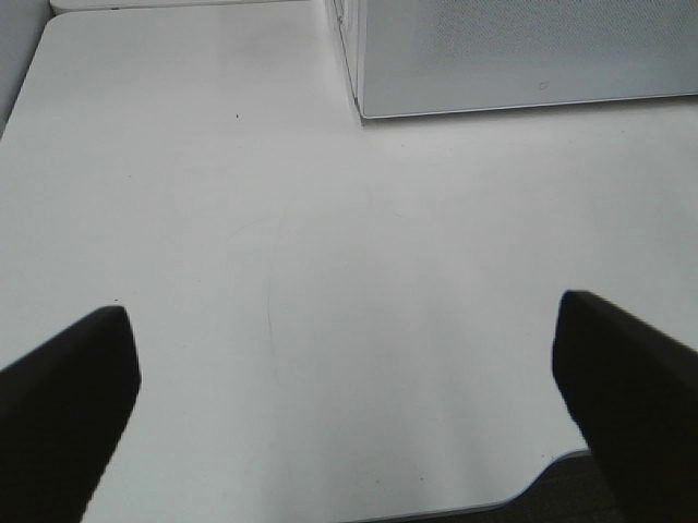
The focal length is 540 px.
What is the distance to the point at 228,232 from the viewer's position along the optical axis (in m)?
0.46

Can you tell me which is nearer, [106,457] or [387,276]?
[106,457]

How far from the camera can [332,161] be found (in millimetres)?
513

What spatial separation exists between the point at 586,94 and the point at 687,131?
10.6 cm

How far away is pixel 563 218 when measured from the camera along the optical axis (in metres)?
0.47

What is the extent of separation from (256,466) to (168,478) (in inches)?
2.10

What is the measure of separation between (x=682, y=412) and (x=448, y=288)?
341 millimetres

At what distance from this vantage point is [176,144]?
0.53 meters

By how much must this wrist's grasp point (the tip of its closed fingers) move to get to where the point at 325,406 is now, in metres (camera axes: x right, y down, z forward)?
(-0.014, 0.081, 0.239)

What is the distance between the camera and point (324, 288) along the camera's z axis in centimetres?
42.1

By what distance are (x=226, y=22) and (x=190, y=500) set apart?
555 millimetres

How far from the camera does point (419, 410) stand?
0.36m

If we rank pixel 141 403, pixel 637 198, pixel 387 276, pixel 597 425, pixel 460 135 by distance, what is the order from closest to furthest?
pixel 597 425 < pixel 141 403 < pixel 387 276 < pixel 637 198 < pixel 460 135

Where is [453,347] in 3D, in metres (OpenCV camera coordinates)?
(0.076, 0.079, 0.388)

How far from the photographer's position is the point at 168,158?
20.28 inches

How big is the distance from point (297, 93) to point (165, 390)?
1.130ft

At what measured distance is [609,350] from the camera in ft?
0.33

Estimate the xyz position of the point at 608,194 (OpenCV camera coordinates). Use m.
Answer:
(0.233, -0.039, 0.485)

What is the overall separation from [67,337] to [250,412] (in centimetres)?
27.4

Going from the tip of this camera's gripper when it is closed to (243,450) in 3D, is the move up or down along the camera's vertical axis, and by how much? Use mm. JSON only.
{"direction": "down", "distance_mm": 103}

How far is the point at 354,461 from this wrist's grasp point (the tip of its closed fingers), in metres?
0.24

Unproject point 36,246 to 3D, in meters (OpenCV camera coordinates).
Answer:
(-0.255, 0.008, 0.446)

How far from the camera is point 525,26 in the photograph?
0.48 meters

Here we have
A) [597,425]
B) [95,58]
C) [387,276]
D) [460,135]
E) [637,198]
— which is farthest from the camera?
[95,58]

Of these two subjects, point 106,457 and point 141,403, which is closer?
point 106,457

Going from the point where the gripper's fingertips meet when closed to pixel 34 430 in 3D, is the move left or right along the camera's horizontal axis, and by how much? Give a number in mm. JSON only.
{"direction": "left", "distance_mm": 49}

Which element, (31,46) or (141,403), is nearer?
(141,403)
